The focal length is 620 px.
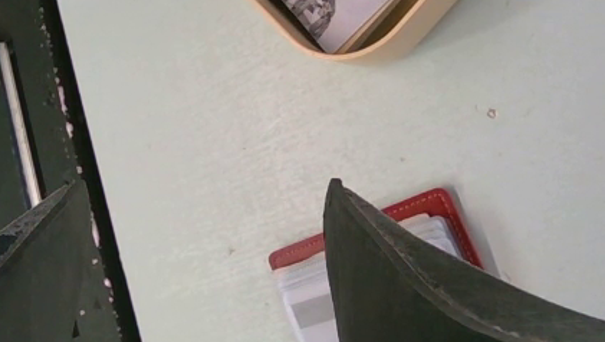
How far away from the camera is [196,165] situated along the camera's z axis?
1.232ft

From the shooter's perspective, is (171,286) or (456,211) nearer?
(456,211)

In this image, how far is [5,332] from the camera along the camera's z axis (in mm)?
85

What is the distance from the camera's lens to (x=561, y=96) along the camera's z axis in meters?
0.286

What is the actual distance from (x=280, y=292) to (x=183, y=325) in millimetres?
85

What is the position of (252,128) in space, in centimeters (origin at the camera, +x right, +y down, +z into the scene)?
(-3.0, -2.5, 35.7)

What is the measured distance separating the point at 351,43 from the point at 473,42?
0.186 ft

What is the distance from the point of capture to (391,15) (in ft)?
0.979

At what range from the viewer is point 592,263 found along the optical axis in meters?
0.283

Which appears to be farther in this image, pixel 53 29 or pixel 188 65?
pixel 53 29

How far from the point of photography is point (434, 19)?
292 mm

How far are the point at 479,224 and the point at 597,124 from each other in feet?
0.216

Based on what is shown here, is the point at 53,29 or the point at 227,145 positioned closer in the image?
the point at 227,145

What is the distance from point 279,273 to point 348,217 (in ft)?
0.716

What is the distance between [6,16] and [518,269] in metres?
0.400

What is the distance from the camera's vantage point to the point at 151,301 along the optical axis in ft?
1.291

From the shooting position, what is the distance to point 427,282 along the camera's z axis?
0.093 m

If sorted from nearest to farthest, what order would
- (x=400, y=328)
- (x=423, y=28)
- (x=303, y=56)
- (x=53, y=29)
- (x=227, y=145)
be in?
1. (x=400, y=328)
2. (x=423, y=28)
3. (x=303, y=56)
4. (x=227, y=145)
5. (x=53, y=29)

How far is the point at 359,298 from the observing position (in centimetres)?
11.8

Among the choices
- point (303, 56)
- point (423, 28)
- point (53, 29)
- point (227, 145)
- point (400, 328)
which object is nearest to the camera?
point (400, 328)

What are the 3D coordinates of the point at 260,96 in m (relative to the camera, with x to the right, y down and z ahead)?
(-0.025, -0.043, 0.354)

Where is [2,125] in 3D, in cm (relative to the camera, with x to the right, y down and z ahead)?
(-23.4, -3.5, 45.3)

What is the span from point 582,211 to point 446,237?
0.056m
